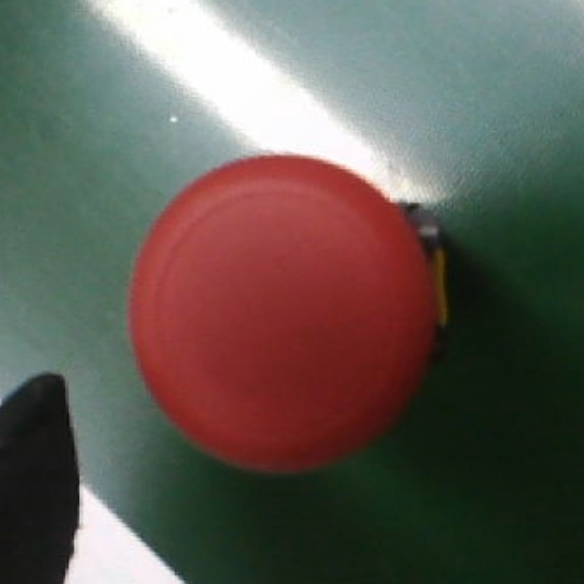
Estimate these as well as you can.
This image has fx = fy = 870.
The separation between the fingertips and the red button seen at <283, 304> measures 1in.
